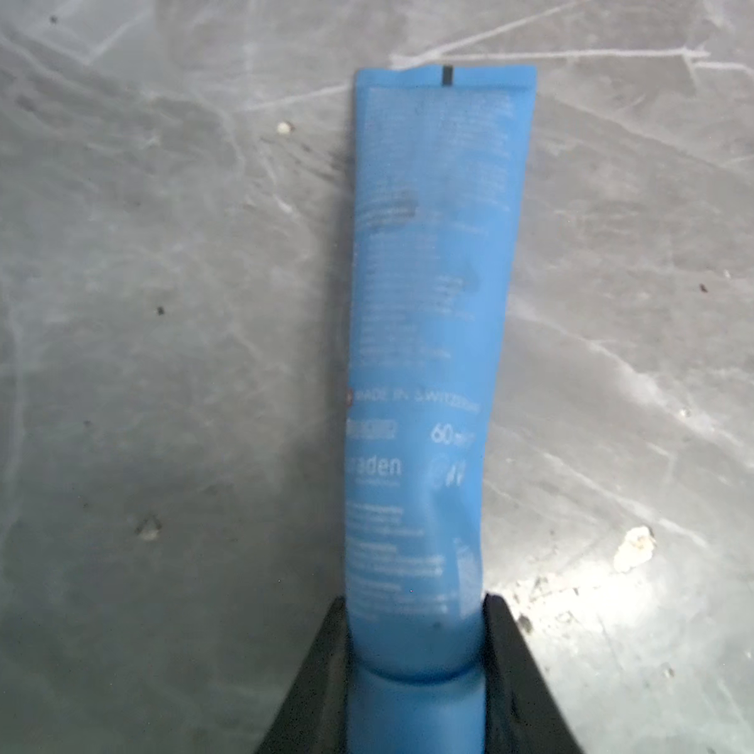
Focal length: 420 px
Input: The blue plastic toothpaste tube: how far in front of the fingers, along the direction the hand points? Use centimetres. Roughly is fine. Reply in plain English.
Output: Estimated 4 centimeters.
Input: Calculate the tool-frame translation, excluding approach, that aligns the gripper with the blue plastic toothpaste tube. Use centimetres. Roughly is fine. Reply in plain English.
Output: That's 1 centimeter right and 9 centimeters up.
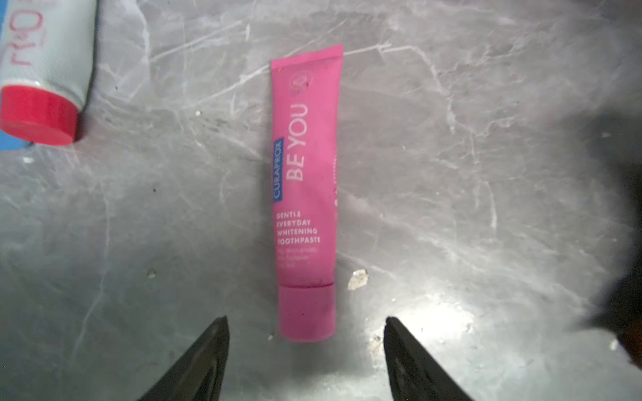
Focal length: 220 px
Input: The pink toothpaste tube at (306,76): how far in front of the fingers, along the direction the hand points? Use centimetres. Roughly is fine. Reply in plain English.
Output: Estimated 8 centimeters.
Input: Calculate the tool-frame translation, excluding approach, that aligns the gripper with the pink toothpaste tube at (306,76). Use centimetres. Roughly is fine. Reply in plain English.
Output: That's 0 centimeters left and 9 centimeters up.
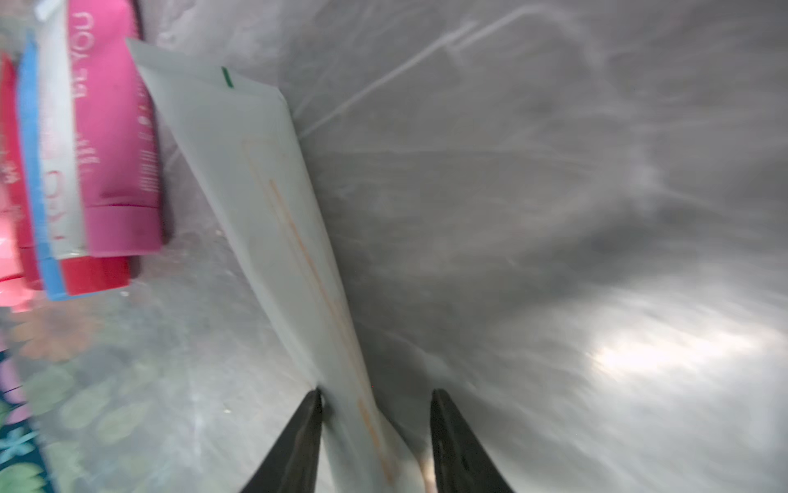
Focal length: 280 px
Input: The red cap at (91,274): how far in front of the fingers, along the direction the hand points? Use centimetres. Roughly is fine. Reply in plain English.
Output: Estimated 6 centimeters.
Input: Calculate the tool-frame translation, excluding approach, that aligns the gripper with the red cap at (91,274). Use centimetres. Roughly is fine. Reply in plain English.
Output: That's 16 centimeters left and 1 centimeter up.
